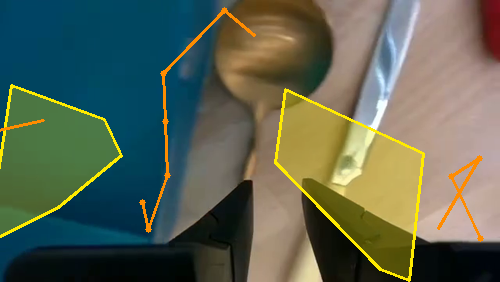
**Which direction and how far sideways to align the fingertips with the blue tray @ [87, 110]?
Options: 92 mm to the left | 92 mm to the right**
92 mm to the left

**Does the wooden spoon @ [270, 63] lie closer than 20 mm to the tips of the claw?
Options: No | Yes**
No

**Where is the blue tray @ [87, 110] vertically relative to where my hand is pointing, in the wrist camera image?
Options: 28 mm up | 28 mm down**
28 mm up

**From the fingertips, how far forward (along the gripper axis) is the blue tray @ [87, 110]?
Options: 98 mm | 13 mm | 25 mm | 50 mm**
25 mm

